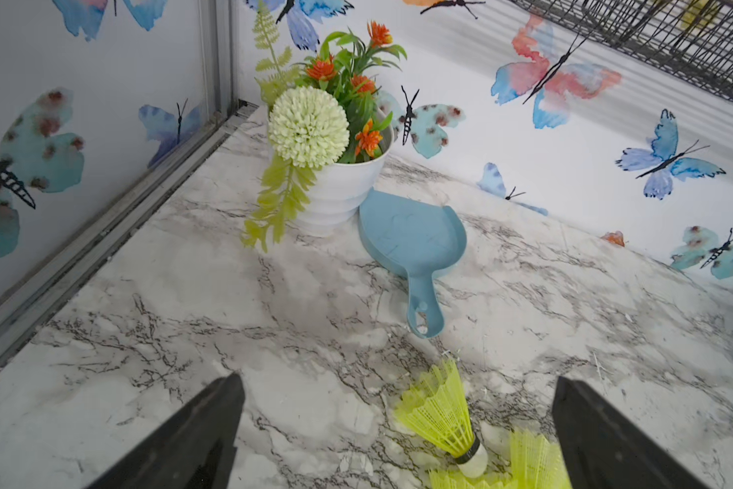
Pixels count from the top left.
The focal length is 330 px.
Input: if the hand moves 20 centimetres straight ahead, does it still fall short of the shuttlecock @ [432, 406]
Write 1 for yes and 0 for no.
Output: 0
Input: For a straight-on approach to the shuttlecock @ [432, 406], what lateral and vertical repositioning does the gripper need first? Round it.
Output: right 3 centimetres; down 16 centimetres
